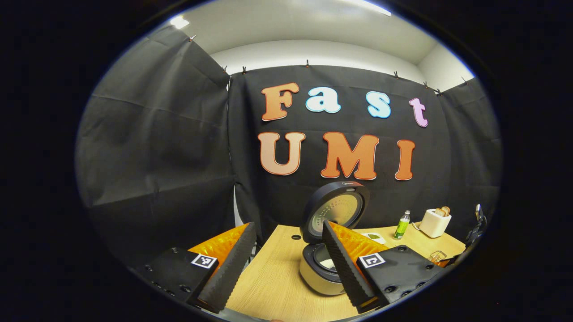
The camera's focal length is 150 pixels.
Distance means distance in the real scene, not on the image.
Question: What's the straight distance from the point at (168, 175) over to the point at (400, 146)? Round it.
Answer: 138 centimeters

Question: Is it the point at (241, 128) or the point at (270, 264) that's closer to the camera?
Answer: The point at (270, 264)

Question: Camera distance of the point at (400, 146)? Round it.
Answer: 76 centimeters

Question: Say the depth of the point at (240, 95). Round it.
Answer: 102 centimeters

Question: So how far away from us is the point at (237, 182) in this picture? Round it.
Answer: 107 centimeters

